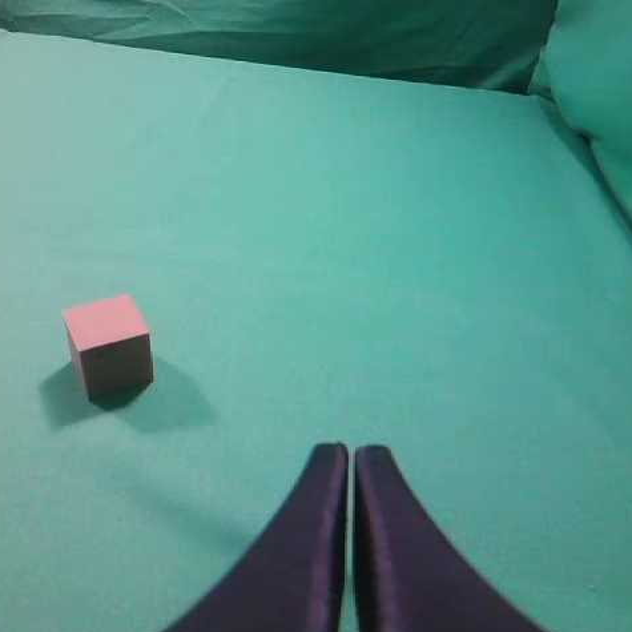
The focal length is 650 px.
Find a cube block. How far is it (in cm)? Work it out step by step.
Pixel: (107, 343)
Edge pixels: (99, 300), (122, 389)
Size in the image = √((122 - 99)² + (389 - 300)²) = 92 px
Real size ≈ 4.2 cm
Depth = focal length · real size / size in the image = 650 · 4.2 / 92 = 29.7 cm
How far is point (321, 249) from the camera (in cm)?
40.5
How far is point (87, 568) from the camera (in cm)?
23.4
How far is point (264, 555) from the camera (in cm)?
7.9
